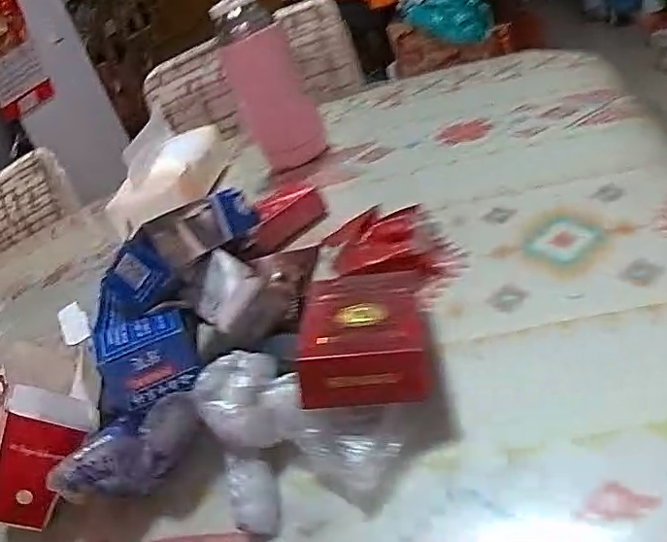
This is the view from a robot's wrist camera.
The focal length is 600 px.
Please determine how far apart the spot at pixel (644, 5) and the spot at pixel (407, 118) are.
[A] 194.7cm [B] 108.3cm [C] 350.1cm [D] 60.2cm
[C] 350.1cm
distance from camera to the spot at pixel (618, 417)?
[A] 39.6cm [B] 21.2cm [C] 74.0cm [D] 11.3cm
[B] 21.2cm
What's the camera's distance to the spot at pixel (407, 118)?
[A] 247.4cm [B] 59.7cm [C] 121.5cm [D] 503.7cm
[B] 59.7cm
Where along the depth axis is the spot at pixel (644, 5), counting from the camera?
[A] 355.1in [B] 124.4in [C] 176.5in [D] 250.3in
[B] 124.4in
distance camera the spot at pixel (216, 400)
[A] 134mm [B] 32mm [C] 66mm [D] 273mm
[D] 273mm
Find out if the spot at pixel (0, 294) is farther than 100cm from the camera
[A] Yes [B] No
[B] No
